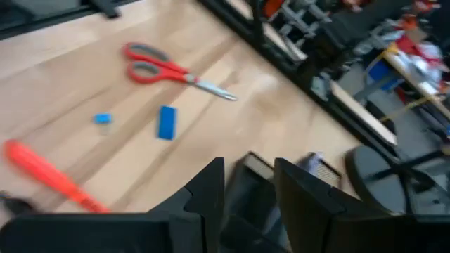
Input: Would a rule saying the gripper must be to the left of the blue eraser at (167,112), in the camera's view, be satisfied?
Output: no
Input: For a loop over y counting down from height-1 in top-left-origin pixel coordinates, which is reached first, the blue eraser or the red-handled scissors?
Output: the blue eraser
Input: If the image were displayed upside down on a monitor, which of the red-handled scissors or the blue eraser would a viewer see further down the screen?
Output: the red-handled scissors
